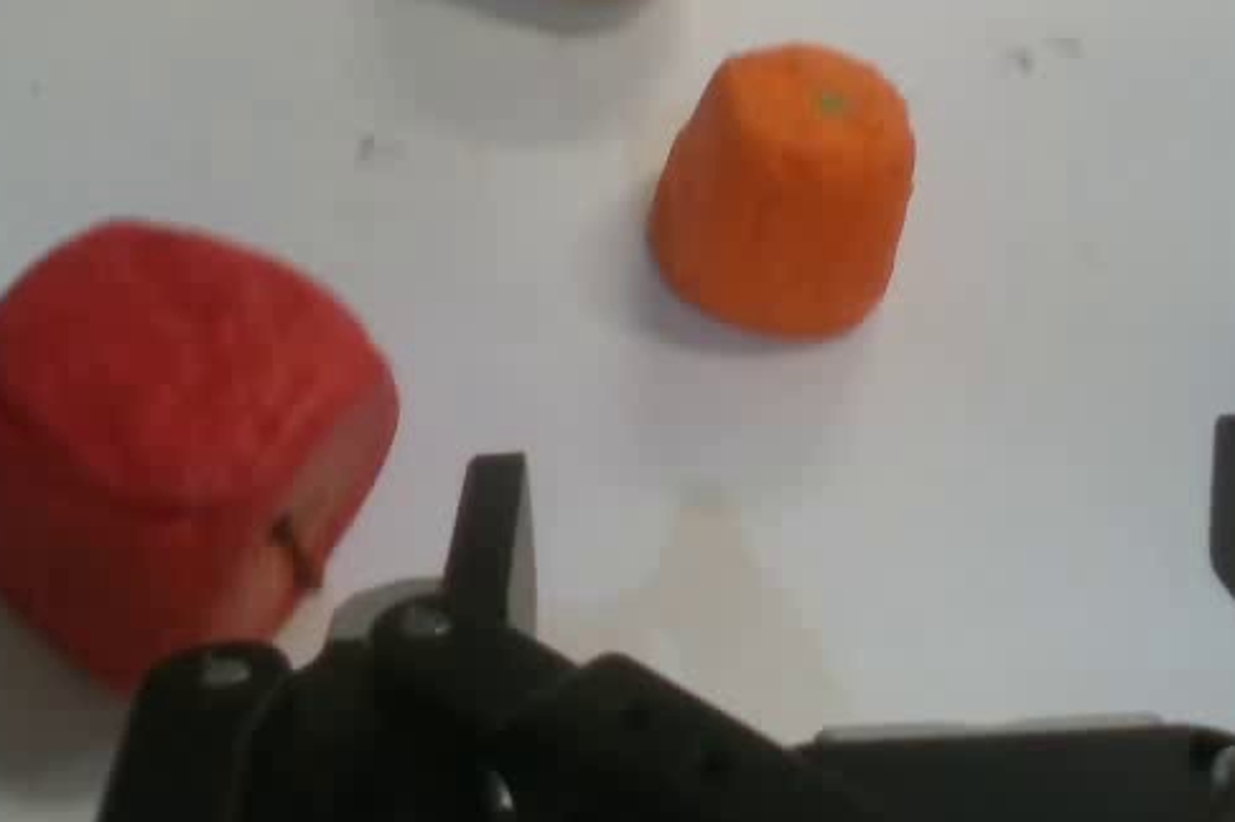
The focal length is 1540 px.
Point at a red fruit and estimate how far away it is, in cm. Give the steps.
Pixel: (154, 441)
Endpoints: (16, 611), (300, 271)
Size in the image = √((300 - 16)² + (611 - 271)²) = 443 px
Real size ≈ 7.0 cm
Depth = focal length · real size / size in the image = 1540 · 7.0 / 443 = 24.3 cm
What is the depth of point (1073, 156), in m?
0.430
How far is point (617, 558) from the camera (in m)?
0.307
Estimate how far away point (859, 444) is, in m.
0.340
